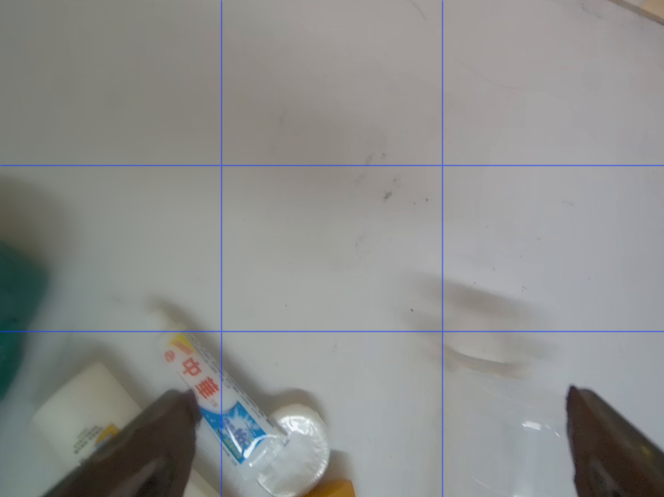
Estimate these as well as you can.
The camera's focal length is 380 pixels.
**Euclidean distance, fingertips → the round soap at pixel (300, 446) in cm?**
16.6

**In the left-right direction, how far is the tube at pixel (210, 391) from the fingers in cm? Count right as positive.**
-9.6

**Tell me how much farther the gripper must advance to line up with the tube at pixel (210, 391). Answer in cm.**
8.2

